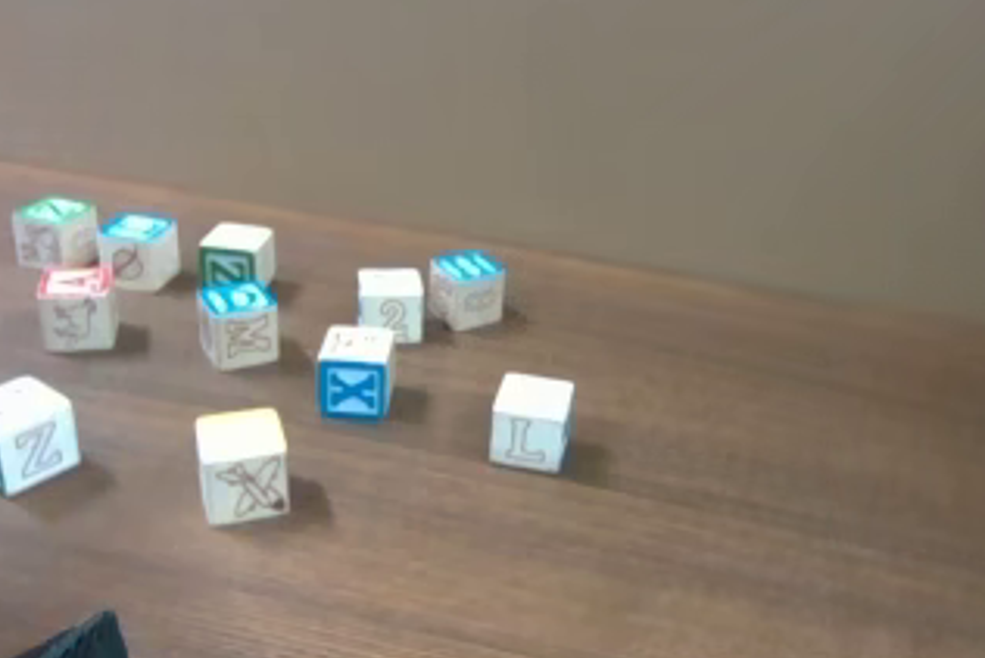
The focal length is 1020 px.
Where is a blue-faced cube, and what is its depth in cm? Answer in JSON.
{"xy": [353, 363], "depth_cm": 44.2}
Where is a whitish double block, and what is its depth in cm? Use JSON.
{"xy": [14, 422], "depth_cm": 37.0}
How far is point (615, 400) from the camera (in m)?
0.490
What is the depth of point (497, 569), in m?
0.372
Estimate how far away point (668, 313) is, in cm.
58.3
